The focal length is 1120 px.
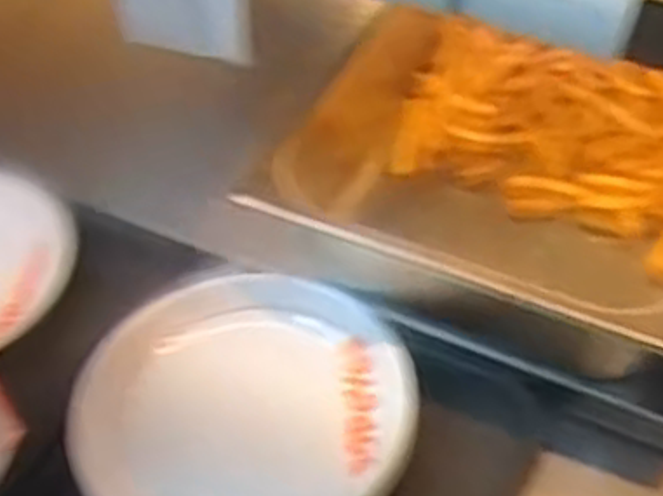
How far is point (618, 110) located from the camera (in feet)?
2.946

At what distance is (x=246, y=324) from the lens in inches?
31.83

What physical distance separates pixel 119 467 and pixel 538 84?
453mm

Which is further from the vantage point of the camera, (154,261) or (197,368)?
(154,261)

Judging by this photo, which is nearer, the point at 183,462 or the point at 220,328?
the point at 183,462

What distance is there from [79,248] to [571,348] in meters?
0.405

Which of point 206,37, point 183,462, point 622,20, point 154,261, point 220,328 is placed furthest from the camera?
point 154,261

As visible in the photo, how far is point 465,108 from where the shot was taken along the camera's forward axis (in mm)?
908

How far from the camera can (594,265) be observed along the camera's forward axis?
0.820 meters

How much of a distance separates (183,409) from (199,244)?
0.565ft

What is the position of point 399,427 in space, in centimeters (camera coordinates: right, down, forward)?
(4.6, 12.0, 74.9)

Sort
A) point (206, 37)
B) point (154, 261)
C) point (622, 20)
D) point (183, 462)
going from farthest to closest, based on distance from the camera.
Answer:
point (154, 261)
point (183, 462)
point (206, 37)
point (622, 20)

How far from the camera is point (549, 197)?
2.857 feet

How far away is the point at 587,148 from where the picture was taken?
0.894 meters

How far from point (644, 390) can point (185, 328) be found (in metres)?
0.321

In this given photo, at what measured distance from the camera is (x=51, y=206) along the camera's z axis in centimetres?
89.8

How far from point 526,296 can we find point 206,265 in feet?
0.960

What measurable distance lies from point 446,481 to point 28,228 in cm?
39.4

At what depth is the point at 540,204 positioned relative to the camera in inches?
34.17

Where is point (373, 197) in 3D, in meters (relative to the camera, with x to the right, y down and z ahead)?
(0.033, -0.040, 0.883)

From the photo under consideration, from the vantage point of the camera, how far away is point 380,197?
88.2 cm

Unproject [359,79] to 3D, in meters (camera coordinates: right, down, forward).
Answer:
(0.023, -0.137, 0.910)

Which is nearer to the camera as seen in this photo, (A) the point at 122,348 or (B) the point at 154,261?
(A) the point at 122,348
